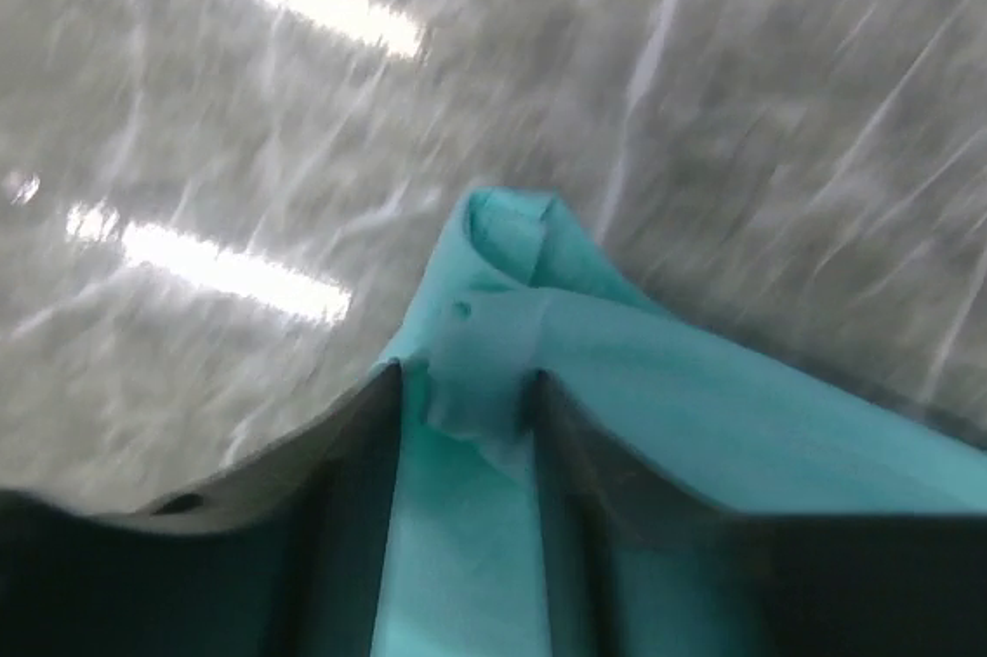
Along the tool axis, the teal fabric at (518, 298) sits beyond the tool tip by 28 millimetres.
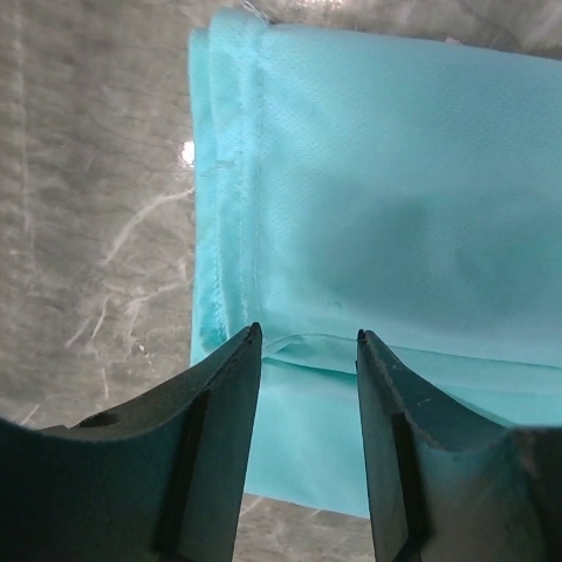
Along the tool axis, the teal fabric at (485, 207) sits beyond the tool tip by 40 millimetres.
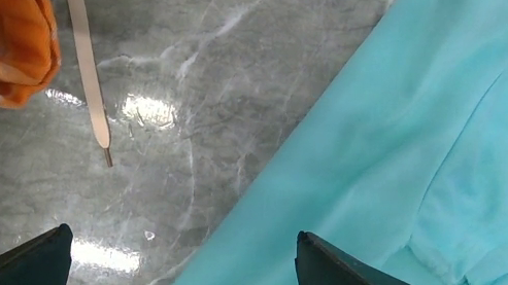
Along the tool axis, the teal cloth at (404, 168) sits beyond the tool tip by 107 millimetres.
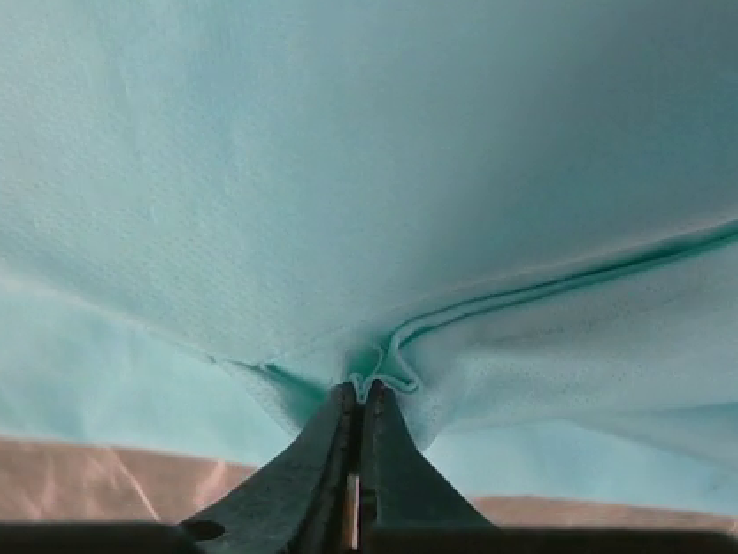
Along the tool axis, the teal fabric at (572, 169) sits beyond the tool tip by 37 millimetres.
